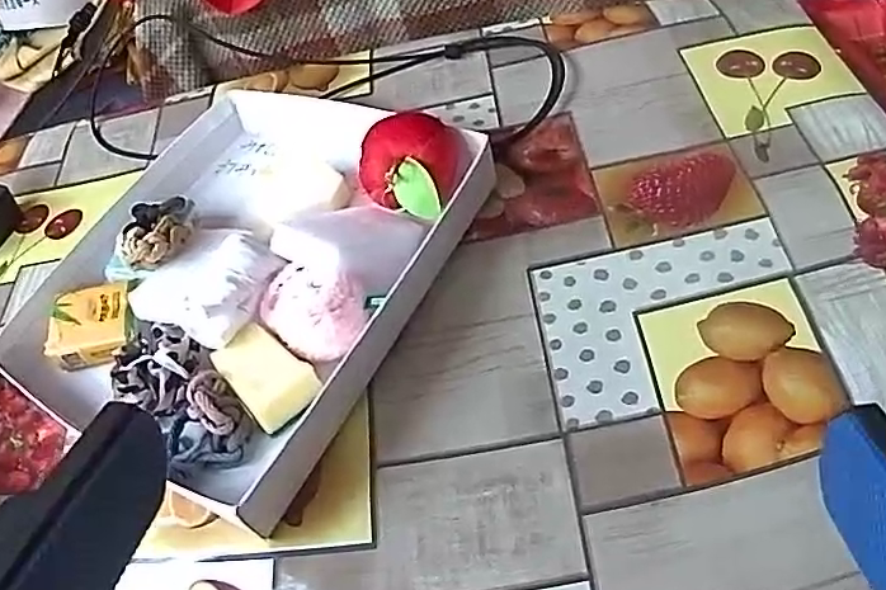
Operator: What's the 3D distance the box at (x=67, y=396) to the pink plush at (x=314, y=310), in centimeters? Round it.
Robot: 20 cm.
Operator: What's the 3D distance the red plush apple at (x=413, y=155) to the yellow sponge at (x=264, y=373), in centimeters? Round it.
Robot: 17 cm.
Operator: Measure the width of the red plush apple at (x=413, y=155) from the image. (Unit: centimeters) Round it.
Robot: 7 cm.
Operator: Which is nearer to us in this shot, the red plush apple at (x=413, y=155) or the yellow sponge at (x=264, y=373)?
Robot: The yellow sponge.
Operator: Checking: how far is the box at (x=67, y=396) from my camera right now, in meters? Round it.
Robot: 0.46 m.
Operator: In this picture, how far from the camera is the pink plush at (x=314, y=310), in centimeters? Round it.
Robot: 44 cm.
